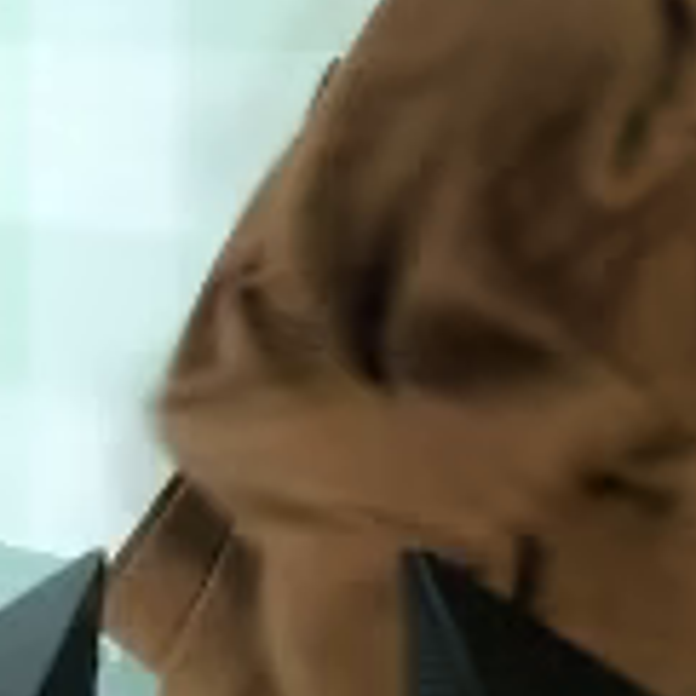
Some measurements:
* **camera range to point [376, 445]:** 25 cm
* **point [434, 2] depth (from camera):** 24 cm
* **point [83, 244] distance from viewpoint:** 29 cm
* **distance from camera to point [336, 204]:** 25 cm
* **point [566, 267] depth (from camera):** 24 cm
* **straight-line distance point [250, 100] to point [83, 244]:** 5 cm
